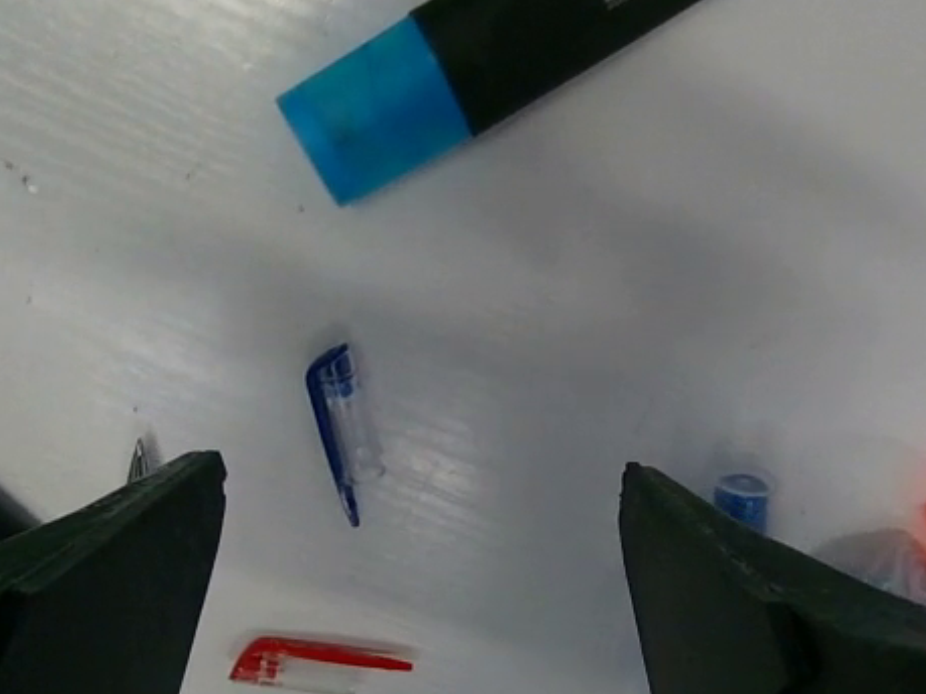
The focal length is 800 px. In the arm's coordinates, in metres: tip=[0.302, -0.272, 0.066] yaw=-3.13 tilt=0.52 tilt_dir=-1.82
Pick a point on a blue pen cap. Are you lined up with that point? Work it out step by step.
Blue pen cap: pixel (337, 432)
Going straight down, the gripper lands at: (394, 377)
Error right in the image ≈ -0.014 m
Error up in the image ≈ -0.015 m
Image right, in the arm's axes = (cos(yaw), sin(yaw)) = (cos(-3.13), sin(-3.13)) = (-1.000, -0.012)
Image up, in the arm's axes = (-sin(yaw), cos(yaw)) = (0.012, -1.000)
Move = error right * image right + error up * image up = -0.014 * (-1.000, -0.012) + (-0.015) * (0.012, -1.000) = (0.014, 0.015) m
New position = tip + move = (0.302, -0.272) + (0.014, 0.015) = (0.316, -0.257) m
Distance to move = sqrt(0.014^2 + 0.015^2) = 0.021 m
Lined up (within 0.02 m)? 0.021 >= 0.02, so no
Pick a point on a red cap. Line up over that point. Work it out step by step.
Red cap: pixel (317, 660)
Going straight down, the gripper lands at: (394, 377)
Error right in the image ≈ -0.023 m
Error up in the image ≈ -0.089 m
Image right, in the arm's axes = (cos(yaw), sin(yaw)) = (cos(-3.13), sin(-3.13)) = (-1.000, -0.012)
Image up, in the arm's axes = (-sin(yaw), cos(yaw)) = (0.012, -1.000)
Move = error right * image right + error up * image up = -0.023 * (-1.000, -0.012) + (-0.089) * (0.012, -1.000) = (0.022, 0.089) m
New position = tip + move = (0.302, -0.272) + (0.022, 0.089) = (0.324, -0.183) m
Distance to move = sqrt(0.022^2 + 0.089^2) = 0.092 m
Lined up before the move (within 0.02 m)? 0.092 >= 0.02, so no
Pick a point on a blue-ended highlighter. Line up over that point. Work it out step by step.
Blue-ended highlighter: pixel (529, 19)
Going straight down, the gripper lands at: (394, 377)
Error right in the image ≈ 0.028 m
Error up in the image ≈ 0.081 m
Image right, in the arm's axes = (cos(yaw), sin(yaw)) = (cos(-3.13), sin(-3.13)) = (-1.000, -0.012)
Image up, in the arm's axes = (-sin(yaw), cos(yaw)) = (0.012, -1.000)
Move = error right * image right + error up * image up = 0.028 * (-1.000, -0.012) + 0.081 * (0.012, -1.000) = (-0.027, -0.081) m
New position = tip + move = (0.302, -0.272) + (-0.027, -0.081) = (0.275, -0.353) m
Distance to move = sqrt((-0.027)^2 + (-0.081)^2) = 0.085 m
Lined up before the move (within 0.02 m)? 0.085 >= 0.02, so no
